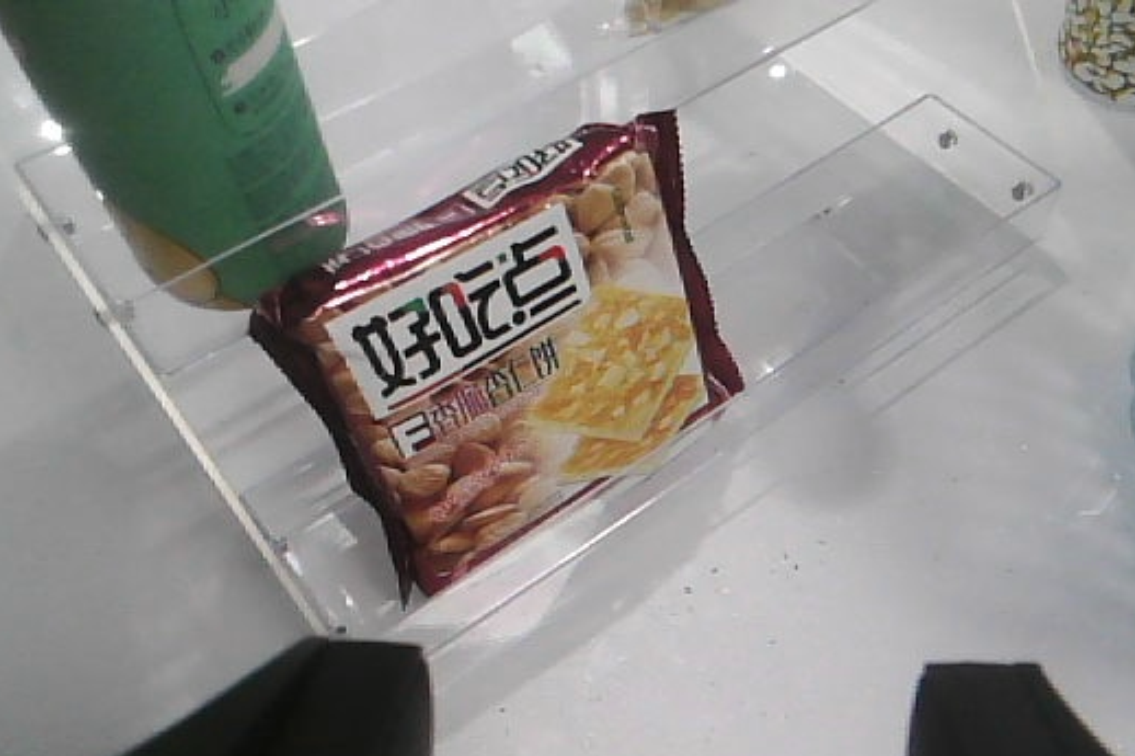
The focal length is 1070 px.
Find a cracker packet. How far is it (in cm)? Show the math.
Location: (507, 351)
Edges: (338, 450), (690, 251)
Apparent size = sqrt((690 - 338)^2 + (450 - 251)^2) = 404 px
Actual size: about 13.3 cm
Depth = focal length * actual size / apparent size = 1070 * 13.3 / 404 = 35.2 cm
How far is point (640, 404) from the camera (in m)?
0.38
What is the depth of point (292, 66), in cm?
29.8
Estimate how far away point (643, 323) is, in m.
0.36
